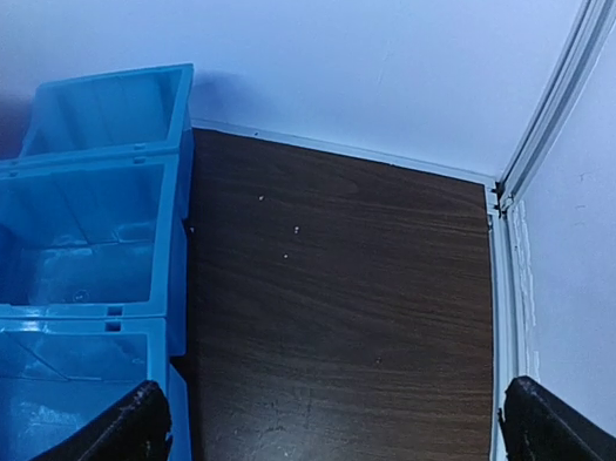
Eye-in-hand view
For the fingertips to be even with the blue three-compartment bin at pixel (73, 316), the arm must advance 0.107 m.
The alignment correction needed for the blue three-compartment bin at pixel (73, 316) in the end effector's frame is 0.174 m left and 0.074 m down.
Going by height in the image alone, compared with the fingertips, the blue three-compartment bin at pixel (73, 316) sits higher.
